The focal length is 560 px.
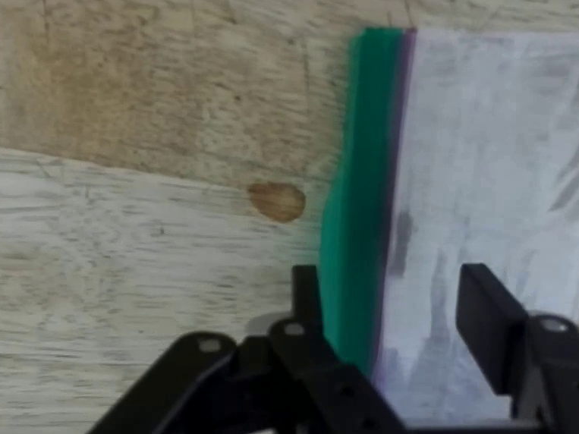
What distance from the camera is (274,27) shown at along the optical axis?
0.491 ft

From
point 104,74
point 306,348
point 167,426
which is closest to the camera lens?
point 167,426

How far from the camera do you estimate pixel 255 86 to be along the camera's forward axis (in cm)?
15.4

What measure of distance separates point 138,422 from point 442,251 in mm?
124

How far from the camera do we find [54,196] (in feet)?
0.504

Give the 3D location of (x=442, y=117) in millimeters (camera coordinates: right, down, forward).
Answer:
(46, -30, 169)

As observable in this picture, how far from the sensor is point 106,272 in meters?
0.164

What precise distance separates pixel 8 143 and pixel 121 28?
4.2 centimetres

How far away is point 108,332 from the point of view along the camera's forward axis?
0.171m

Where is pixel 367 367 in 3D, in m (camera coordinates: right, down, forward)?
(0.028, 0.054, 0.198)

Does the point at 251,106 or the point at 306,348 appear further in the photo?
the point at 251,106

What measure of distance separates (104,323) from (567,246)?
0.158 m

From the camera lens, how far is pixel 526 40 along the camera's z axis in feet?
0.543

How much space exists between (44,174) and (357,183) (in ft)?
0.290

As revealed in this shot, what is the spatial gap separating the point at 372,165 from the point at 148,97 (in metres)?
0.067

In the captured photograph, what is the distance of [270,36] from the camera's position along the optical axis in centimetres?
15.0

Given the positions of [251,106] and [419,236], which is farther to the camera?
[419,236]

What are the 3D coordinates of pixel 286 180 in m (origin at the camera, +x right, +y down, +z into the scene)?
(-0.001, -0.011, 0.166)

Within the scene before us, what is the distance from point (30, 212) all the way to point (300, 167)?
3.03 inches

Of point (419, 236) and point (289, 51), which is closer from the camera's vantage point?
point (289, 51)

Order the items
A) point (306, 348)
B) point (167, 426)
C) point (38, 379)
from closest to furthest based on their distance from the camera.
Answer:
point (167, 426)
point (306, 348)
point (38, 379)

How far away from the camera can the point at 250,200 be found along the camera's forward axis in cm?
16.6

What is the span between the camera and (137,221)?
6.33 inches
